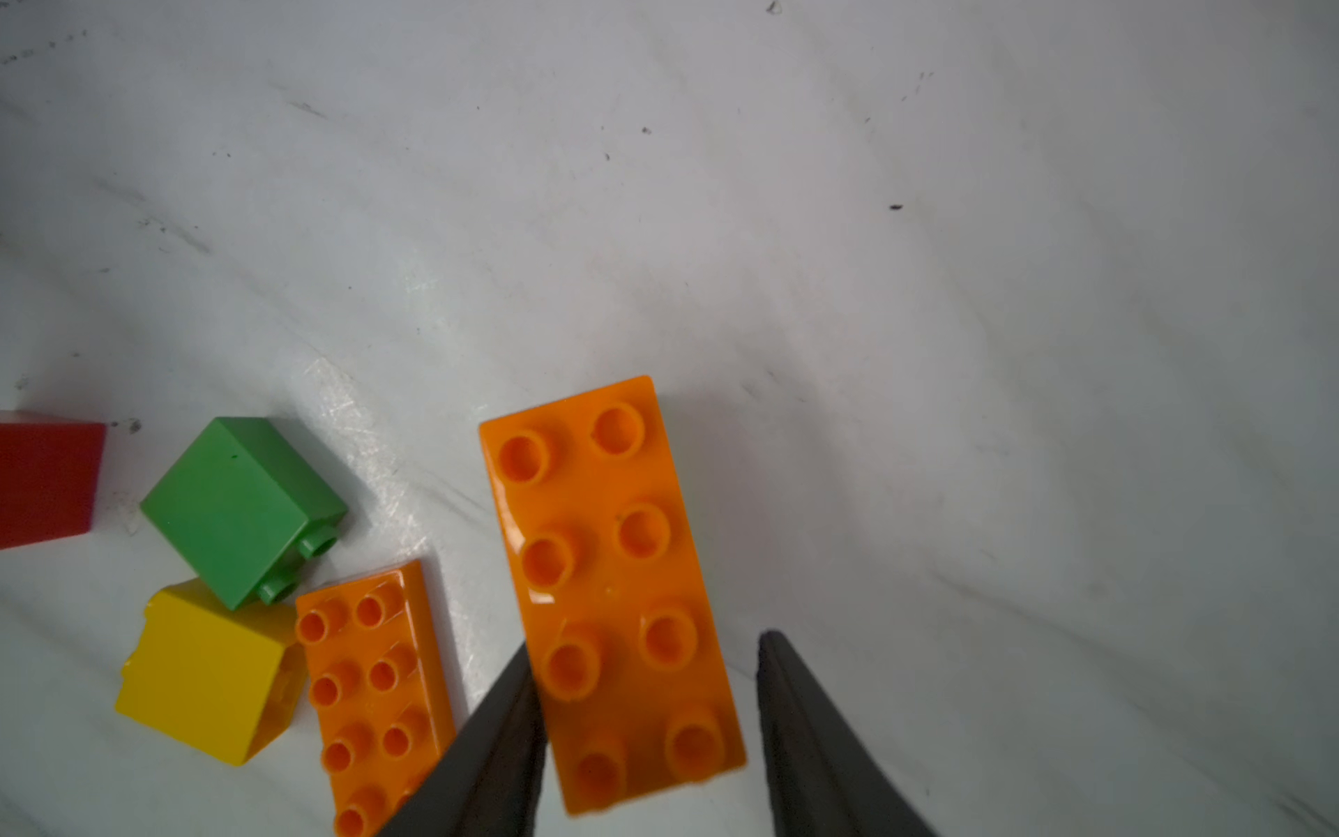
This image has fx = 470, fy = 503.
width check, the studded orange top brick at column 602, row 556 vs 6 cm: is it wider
nope
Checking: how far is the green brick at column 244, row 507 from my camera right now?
approx. 12.4 cm
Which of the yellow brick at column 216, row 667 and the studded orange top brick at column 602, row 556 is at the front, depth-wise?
the studded orange top brick
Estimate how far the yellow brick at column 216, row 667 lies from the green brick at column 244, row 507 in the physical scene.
approx. 3.9 cm
